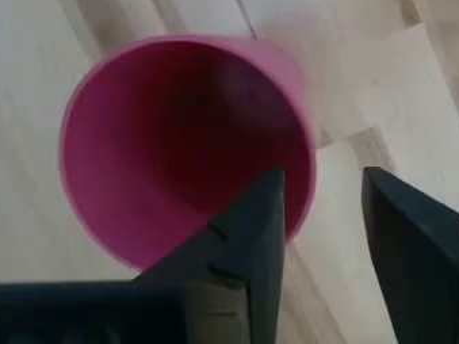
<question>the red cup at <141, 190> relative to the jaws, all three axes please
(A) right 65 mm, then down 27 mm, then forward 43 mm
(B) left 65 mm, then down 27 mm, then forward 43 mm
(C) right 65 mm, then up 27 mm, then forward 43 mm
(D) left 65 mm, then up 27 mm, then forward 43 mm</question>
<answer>B</answer>
